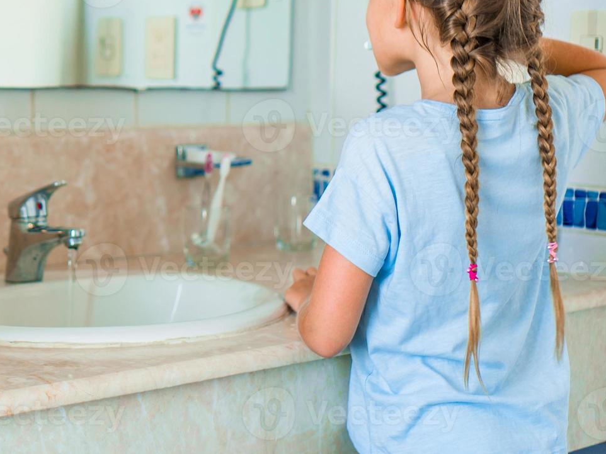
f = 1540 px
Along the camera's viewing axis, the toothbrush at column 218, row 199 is 2.40 metres out.
